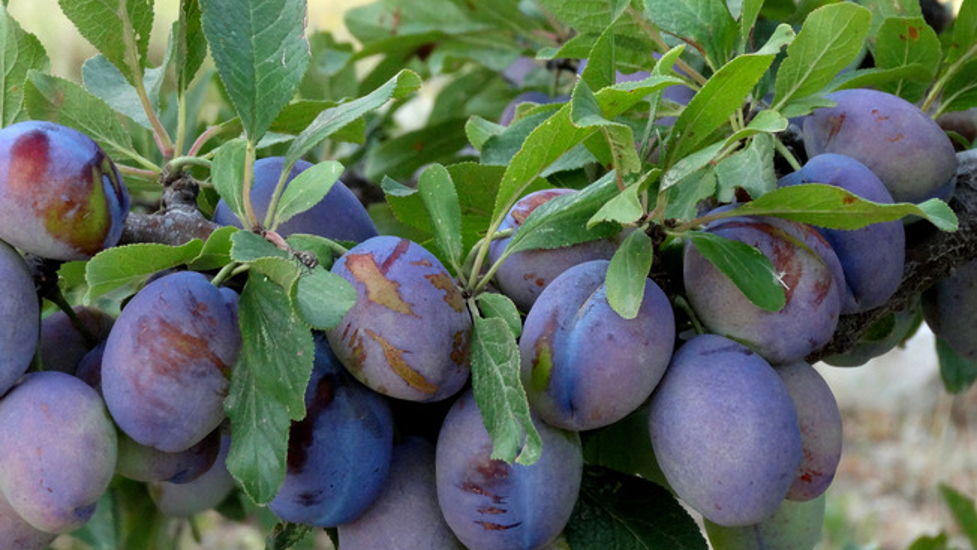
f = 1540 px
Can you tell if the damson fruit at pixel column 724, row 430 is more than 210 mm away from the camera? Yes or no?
Yes.

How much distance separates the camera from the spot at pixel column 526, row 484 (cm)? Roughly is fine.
About 34 cm.

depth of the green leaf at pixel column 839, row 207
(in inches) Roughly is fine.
About 13 in.

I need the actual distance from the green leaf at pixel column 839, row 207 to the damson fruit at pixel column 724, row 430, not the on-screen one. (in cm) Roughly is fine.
About 5 cm.

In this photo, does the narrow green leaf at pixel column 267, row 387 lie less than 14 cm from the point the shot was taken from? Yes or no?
No.

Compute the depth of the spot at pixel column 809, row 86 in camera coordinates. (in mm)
About 349 mm.

